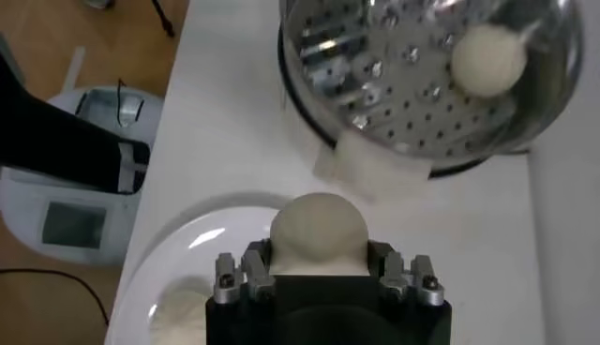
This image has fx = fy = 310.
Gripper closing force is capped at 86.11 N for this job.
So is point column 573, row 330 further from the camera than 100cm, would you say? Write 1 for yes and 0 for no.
0

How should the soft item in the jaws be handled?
Grip gently, without squeezing.

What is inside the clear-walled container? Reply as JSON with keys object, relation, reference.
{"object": "round pale bun", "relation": "in", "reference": "clear-walled steamer"}

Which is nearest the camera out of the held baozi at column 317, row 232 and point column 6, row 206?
The held baozi at column 317, row 232.

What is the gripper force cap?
The gripper force cap is 86.11 N.

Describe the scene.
A black gripper holds a pale, round bun above a white table. A white plate with another pale item is at the lower left, and a steamer with a perforated metal base and one bun inside is at the upper right. On the left are a black arm-like shape and a white device with a dark screen, above a brown floor.

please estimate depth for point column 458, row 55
34.1cm.

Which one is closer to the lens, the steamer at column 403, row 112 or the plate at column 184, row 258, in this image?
The steamer.

